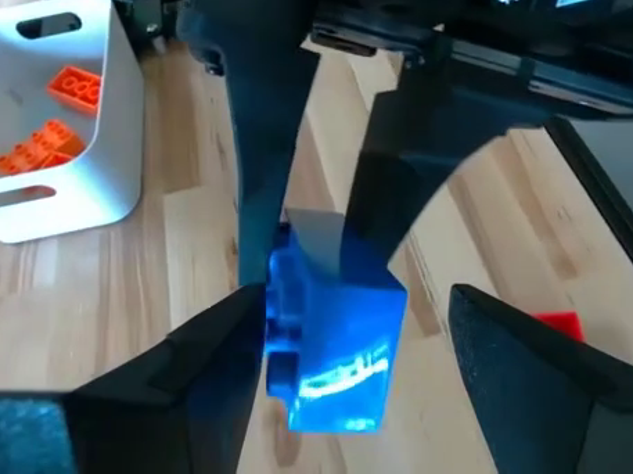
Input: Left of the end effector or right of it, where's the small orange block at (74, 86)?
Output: Left.
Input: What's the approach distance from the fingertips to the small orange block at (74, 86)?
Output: Approximately 33.9 cm.
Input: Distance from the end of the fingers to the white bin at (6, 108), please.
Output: Approximately 43.6 cm.
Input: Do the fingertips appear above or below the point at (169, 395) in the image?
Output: Above.
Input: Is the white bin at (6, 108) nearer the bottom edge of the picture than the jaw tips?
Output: No.
